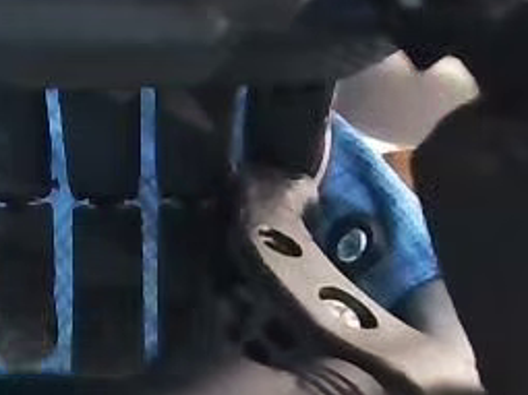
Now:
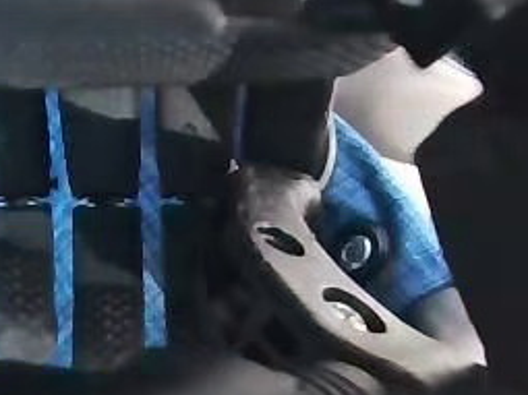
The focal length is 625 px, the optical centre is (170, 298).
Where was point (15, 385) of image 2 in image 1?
on the gripper
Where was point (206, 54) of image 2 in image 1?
on the gripper
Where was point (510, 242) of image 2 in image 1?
on the gripper
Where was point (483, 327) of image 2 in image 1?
on the gripper
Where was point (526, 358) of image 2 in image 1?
on the gripper
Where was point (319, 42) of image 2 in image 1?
on the gripper
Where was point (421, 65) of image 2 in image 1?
on the gripper
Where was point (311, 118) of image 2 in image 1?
on the gripper
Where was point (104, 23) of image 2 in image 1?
on the gripper
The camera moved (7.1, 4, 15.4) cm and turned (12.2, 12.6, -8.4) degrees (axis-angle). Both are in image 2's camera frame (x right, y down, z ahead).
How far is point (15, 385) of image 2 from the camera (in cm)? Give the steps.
Match in image 1: it moves with the camera, so can't triangulate
Depth by eye: about 5.6 cm
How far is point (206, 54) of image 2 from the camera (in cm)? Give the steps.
Match in image 1: it moves with the camera, so can't triangulate
Depth by eye: about 6.4 cm
